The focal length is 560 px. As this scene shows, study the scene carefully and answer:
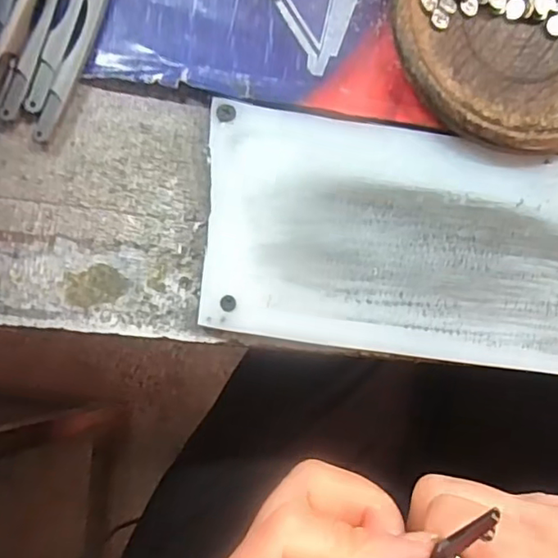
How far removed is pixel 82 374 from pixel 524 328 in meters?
0.773

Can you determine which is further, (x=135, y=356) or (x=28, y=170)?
(x=135, y=356)

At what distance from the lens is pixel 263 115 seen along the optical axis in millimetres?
247

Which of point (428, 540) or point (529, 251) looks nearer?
point (428, 540)

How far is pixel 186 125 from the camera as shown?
0.257 metres

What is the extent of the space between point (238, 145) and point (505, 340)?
0.442ft

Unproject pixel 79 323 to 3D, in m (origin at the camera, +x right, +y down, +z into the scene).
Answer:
(-0.077, 0.020, 0.245)

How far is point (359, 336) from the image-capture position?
0.229 meters

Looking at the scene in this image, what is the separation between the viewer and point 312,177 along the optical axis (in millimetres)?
240

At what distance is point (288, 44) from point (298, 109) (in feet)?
0.099

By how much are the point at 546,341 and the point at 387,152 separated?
103 millimetres

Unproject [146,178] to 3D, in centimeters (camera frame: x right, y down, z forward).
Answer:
(-5.1, -3.8, 25.3)

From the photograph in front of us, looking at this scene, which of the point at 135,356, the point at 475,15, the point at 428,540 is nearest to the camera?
the point at 428,540

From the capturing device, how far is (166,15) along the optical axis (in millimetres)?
264

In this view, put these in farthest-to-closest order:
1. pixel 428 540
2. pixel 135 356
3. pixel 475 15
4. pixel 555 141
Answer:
1. pixel 135 356
2. pixel 475 15
3. pixel 555 141
4. pixel 428 540

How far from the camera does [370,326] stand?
9.01 inches

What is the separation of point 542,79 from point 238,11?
131 millimetres

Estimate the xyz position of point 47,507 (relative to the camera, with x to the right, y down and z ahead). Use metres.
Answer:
(-0.309, 0.317, 0.803)

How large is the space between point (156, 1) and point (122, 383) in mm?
691

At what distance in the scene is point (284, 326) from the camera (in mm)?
232

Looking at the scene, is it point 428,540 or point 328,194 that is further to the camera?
point 328,194

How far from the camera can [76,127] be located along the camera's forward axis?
0.849 ft

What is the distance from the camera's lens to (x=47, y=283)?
0.248 m
